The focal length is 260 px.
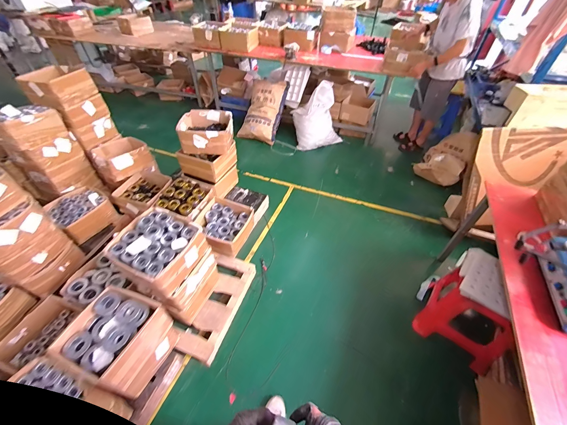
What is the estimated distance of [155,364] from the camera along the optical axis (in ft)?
3.884

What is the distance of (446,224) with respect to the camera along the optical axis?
6.298 feet

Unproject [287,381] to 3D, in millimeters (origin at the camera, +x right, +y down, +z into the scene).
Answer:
(22, 871, 1316)

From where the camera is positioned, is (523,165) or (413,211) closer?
(523,165)

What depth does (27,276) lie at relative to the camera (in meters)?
1.353

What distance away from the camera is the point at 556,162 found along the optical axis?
1.515 meters

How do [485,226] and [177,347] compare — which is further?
[485,226]

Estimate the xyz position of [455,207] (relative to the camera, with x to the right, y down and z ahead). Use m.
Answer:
(1.316, -0.042, 1.960)

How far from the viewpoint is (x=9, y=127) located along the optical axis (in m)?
1.546

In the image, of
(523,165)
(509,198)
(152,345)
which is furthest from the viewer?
(523,165)

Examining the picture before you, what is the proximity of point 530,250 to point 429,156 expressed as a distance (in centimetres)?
159.8

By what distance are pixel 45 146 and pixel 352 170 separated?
2366mm

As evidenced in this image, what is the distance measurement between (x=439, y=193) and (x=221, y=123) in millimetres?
1907

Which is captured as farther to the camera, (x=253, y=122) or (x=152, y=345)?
(x=253, y=122)

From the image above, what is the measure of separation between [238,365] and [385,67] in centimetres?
249.7

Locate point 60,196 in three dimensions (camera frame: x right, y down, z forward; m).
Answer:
(-1.594, -0.117, 1.828)

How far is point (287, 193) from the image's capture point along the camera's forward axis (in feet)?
7.442

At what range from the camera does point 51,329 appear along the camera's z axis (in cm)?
130.9

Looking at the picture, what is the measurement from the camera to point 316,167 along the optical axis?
8.261 ft

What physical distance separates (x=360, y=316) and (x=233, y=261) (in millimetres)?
841

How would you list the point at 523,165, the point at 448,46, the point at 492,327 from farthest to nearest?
the point at 448,46
the point at 523,165
the point at 492,327

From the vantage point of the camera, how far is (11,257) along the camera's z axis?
4.141ft

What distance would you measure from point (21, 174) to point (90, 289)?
44.90 inches
